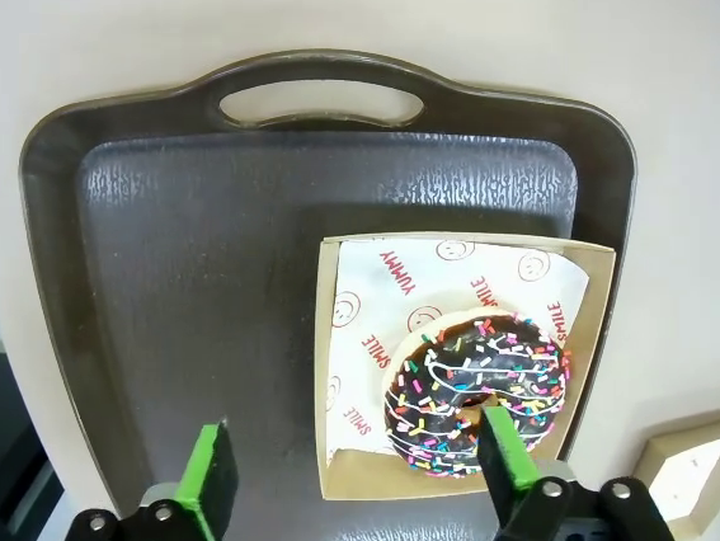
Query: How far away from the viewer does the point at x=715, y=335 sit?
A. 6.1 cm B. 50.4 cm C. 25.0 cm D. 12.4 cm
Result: C
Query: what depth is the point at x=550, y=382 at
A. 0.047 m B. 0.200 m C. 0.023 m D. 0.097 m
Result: B
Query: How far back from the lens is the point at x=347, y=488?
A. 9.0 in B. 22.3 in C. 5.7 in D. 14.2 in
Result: A
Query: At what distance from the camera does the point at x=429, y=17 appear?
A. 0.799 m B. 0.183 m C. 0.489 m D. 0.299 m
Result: B
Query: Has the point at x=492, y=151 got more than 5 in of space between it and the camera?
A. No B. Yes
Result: B
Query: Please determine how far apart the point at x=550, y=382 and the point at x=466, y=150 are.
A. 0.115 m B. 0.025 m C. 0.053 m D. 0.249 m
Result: A
